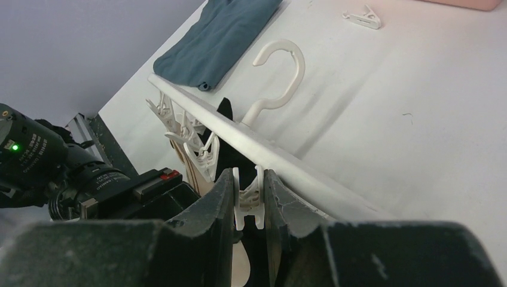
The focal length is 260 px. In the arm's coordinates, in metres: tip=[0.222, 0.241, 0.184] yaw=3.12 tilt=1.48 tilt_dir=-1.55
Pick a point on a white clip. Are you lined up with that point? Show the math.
White clip: at (368, 20)
Where the gripper would land if lowered vertically: (316, 239)
Offset right in the image ~ 0.127 m
Offset up in the image ~ 0.310 m
Image right, in the arm's axes = (cos(yaw), sin(yaw)) = (cos(3.12), sin(3.12)) = (-1.000, 0.022)
Image up, in the arm's axes = (-sin(yaw), cos(yaw)) = (-0.022, -1.000)
Move = offset right * image right + offset up * image up = 0.127 * (-1.000, 0.022) + 0.310 * (-0.022, -1.000) = (-0.134, -0.307) m
Goal = tip + move = (0.222, 0.241) + (-0.134, -0.307) = (0.088, -0.066) m
Length of the move = sqrt((-0.134)**2 + (-0.307)**2) = 0.335 m
Lined up (within 0.02 m)? 0.335 >= 0.02, so no
